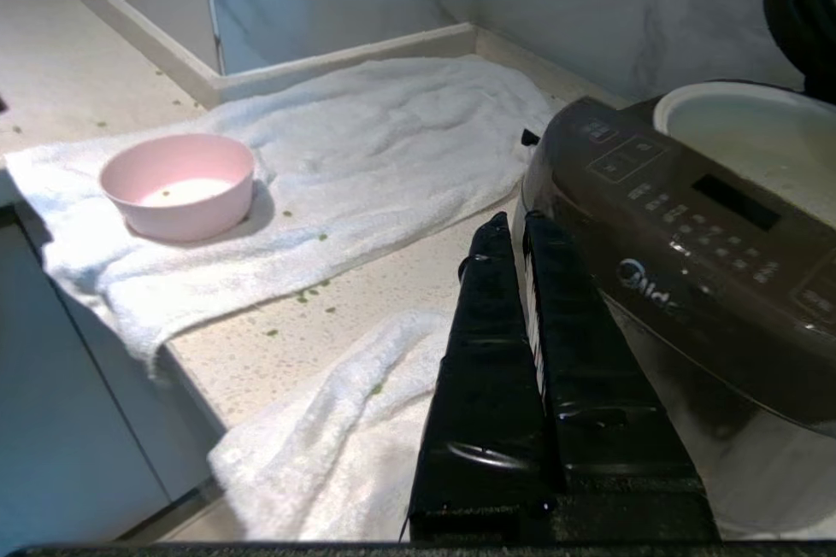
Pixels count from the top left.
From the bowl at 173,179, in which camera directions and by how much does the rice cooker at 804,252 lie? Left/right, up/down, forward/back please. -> right 42.7 centimeters, down 7.0 centimeters, back 26.6 centimeters
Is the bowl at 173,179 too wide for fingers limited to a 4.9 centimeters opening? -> yes
